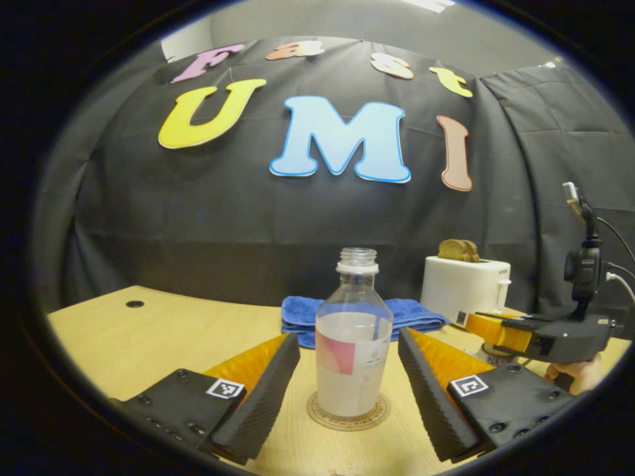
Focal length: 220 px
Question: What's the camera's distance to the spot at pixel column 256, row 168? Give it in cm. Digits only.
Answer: 48.6

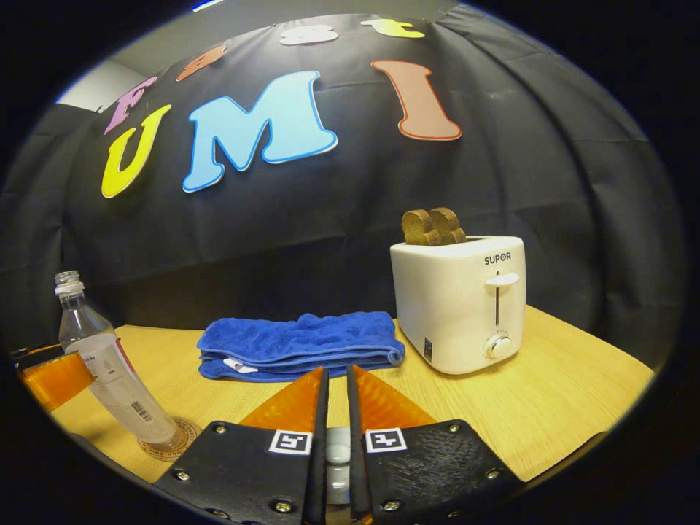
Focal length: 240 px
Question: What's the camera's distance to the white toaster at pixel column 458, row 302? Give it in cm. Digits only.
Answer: 20.3

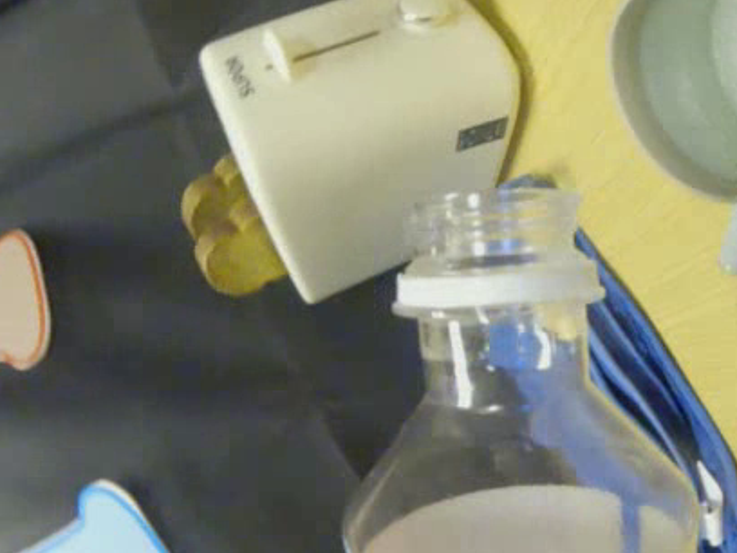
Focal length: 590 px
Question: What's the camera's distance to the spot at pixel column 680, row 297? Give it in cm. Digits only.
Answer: 25.1

